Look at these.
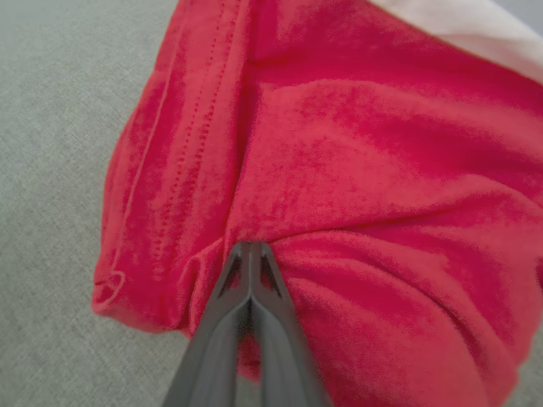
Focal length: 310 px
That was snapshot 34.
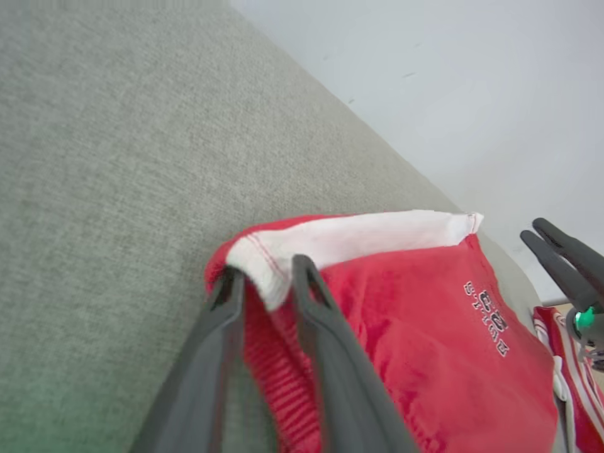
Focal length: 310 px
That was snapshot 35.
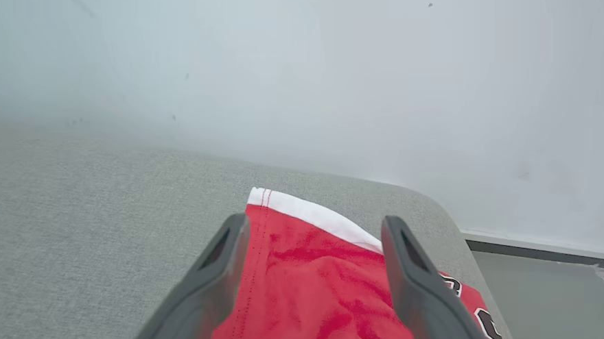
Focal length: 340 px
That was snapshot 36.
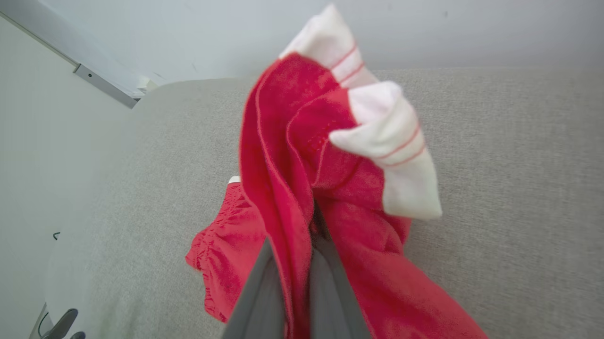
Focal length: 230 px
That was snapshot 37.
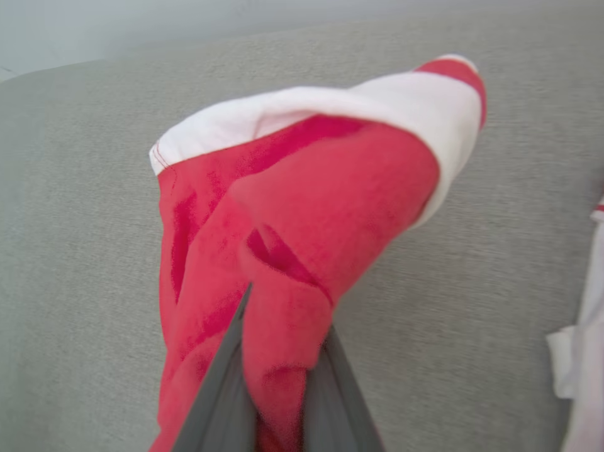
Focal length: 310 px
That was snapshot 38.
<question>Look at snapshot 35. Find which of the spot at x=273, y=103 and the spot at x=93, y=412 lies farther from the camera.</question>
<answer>spot at x=273, y=103</answer>
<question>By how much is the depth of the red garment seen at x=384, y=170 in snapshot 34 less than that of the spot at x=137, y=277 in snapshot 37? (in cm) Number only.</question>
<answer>19.7</answer>
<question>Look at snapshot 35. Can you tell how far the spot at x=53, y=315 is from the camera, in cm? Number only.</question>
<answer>7.4</answer>
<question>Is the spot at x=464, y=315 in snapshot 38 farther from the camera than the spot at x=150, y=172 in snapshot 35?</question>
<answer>Yes</answer>
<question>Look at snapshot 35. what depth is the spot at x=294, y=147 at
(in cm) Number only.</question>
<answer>18.6</answer>
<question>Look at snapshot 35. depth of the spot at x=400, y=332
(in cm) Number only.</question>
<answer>15.6</answer>
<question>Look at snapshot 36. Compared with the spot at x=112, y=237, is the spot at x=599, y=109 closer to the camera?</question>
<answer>No</answer>
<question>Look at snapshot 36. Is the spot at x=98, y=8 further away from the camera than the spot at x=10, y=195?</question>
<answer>Yes</answer>
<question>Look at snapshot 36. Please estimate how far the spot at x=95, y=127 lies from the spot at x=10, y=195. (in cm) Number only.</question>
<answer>38.6</answer>
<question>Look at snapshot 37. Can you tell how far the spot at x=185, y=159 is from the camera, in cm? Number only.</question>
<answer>36.5</answer>
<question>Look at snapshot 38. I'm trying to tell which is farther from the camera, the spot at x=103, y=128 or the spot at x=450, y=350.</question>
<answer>spot at x=103, y=128</answer>
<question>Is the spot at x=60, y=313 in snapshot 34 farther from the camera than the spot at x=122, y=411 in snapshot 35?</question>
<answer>Yes</answer>
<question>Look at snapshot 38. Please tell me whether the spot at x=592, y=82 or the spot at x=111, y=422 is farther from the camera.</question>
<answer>spot at x=111, y=422</answer>
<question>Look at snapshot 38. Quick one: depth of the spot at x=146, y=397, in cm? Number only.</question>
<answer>23.2</answer>
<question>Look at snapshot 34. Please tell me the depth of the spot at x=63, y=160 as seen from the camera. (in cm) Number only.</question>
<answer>18.8</answer>
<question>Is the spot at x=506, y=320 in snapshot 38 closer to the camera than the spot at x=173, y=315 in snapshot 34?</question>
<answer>No</answer>
